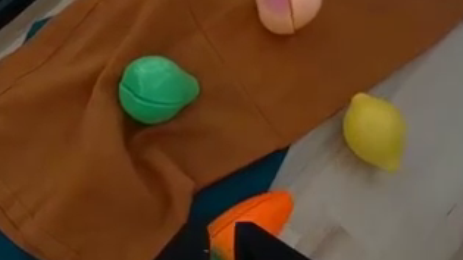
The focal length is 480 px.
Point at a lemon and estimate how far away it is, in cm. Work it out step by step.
Position in the image: (374, 124)
Endpoints: (366, 160), (385, 100)
Apparent span = √((385 − 366)² + (160 − 100)²) = 63 px
Actual span ≈ 4.7 cm
Distance from the camera = focal length × actual span / apparent span = 480 × 4.7 / 63 = 35.8 cm
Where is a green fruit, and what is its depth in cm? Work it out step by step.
Position in the image: (158, 88)
Endpoints: (130, 65), (178, 113)
Apparent span = √((178 − 130)² + (113 − 65)²) = 68 px
Actual span ≈ 4.9 cm
Distance from the camera = focal length × actual span / apparent span = 480 × 4.9 / 68 = 34.6 cm
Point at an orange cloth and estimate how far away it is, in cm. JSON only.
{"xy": [80, 178], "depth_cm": 34.1}
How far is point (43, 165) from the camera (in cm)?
36.1
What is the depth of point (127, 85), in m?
0.348
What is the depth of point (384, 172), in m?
0.378
